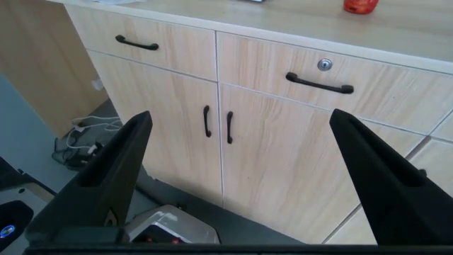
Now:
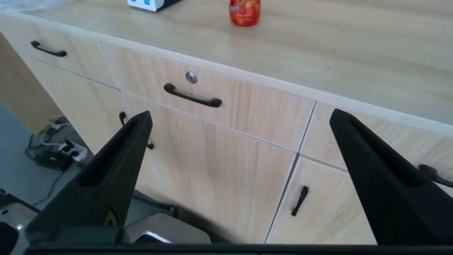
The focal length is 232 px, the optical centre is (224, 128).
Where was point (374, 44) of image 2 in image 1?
out of view
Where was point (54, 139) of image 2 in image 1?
[81, 142]
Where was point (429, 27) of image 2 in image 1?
out of view
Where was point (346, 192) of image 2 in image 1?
out of view
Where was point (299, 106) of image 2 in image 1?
out of view
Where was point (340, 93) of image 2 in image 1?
out of view
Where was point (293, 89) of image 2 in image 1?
out of view
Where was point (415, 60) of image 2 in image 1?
out of view
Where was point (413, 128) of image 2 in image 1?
out of view
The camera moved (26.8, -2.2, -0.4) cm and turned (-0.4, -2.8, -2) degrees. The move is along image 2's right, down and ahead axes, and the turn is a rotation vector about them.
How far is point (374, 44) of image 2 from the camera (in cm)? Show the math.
Match in image 1: out of view, so can't triangulate
Depth ≈ 37.0 cm
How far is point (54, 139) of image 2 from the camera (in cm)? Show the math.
Match in image 1: (81, 142)
Lens distortion: small
With the camera's turn undone = (81, 142) rotated by (0.4, 2.8, 2) degrees = (96, 135)
Disparity in x = 96 - 54 = 42 px
Pixels from centre = 96 - 224 = -128 px
Depth = (focal length * move right - pixels from centre * move ahead) / disparity = (232 * 26.8 - (-128) * (-0.4)) / 42 = (6217.6 - 51.2) / 42 = 6166.4 / 42 = 146.8 cm
